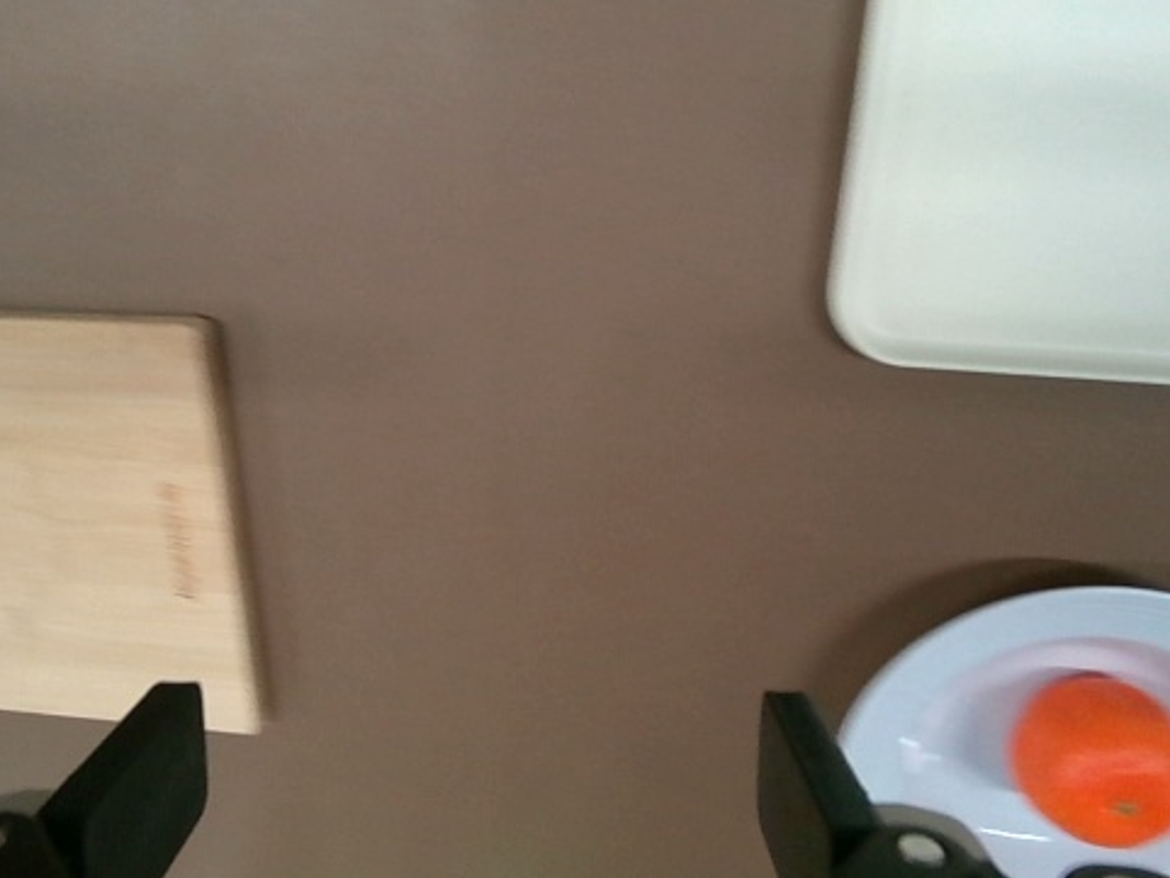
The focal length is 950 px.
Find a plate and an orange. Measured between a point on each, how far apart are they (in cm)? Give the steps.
Plate: pixel (927, 730), depth ≈ 45.9 cm
Orange: pixel (1100, 752), depth ≈ 41.9 cm
Offset in the image plane ≈ 6.2 cm
Depth offset = 45.9 − 41.9 = 4.0 cm
Total distance = √(offset in the image plane² + depth offset²) = √(6.2² + 4.0²) = 7.4 cm
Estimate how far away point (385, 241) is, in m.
0.43
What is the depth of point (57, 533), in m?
0.49
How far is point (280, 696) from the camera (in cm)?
52.7
